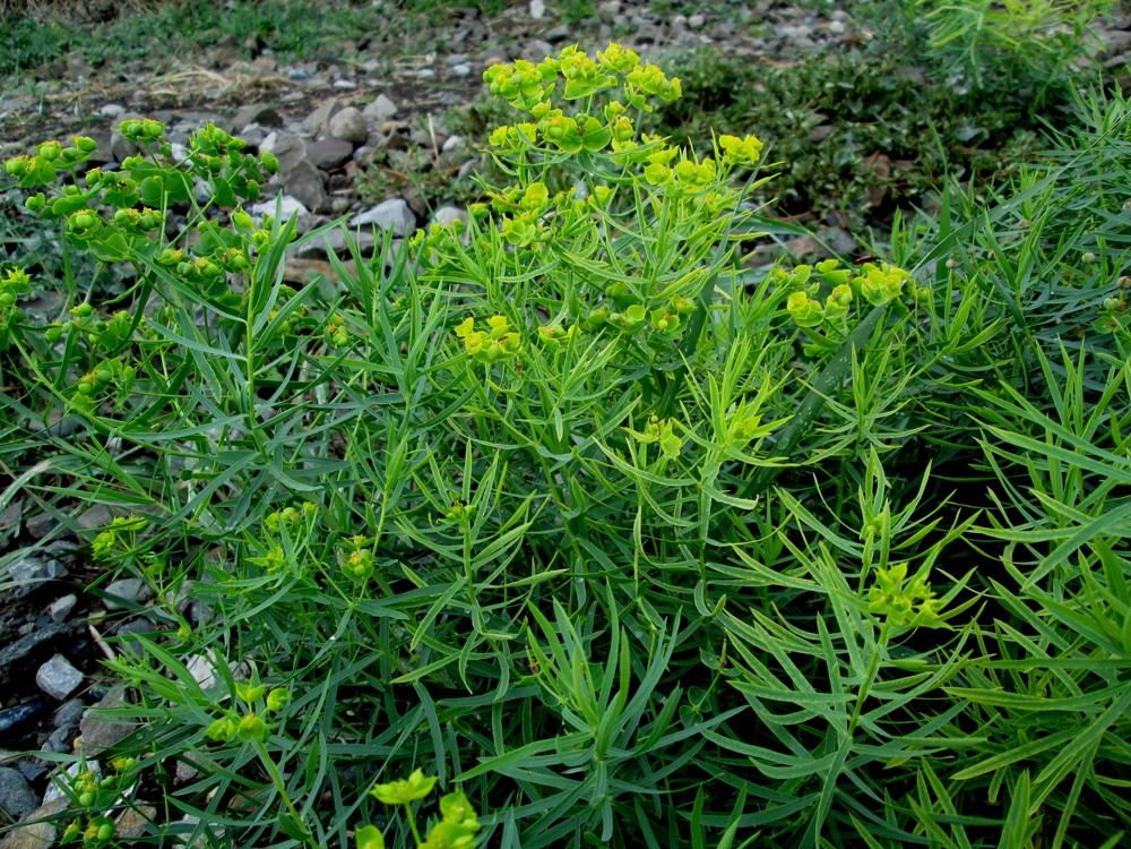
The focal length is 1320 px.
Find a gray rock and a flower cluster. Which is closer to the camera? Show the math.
Gray rock: pixel (338, 245), depth ~ 168.5 cm
Flower cluster: pixel (249, 715), depth ~ 80.3 cm
Depths: 80.3 < 168.5
Closer to the camera: flower cluster
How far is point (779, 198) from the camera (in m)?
1.70
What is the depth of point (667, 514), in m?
0.94
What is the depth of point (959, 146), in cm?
174.6
